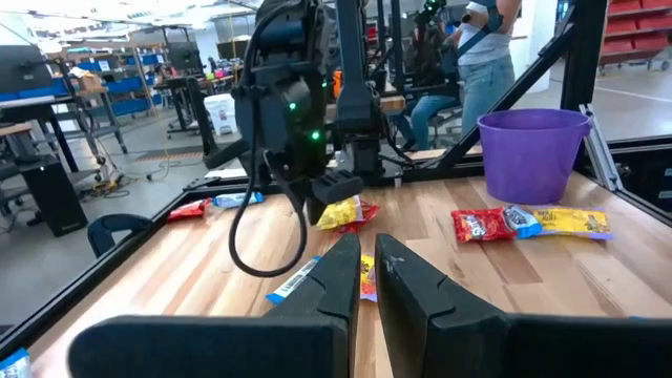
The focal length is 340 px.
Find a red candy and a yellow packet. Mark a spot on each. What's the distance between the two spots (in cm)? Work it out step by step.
Red candy: pixel (481, 225), depth ≈ 44.5 cm
Yellow packet: pixel (565, 221), depth ≈ 42.5 cm
Difference across the image ≈ 9.9 cm
Depth difference = 44.5 - 42.5 = 2.0 cm
Distance = sqrt(difference across the image^2 + depth difference^2) = sqrt(9.9^2 + 2.0^2) = 10.1 cm
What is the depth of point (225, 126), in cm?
524.2
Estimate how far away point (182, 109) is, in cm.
553.5
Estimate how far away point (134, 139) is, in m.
5.42
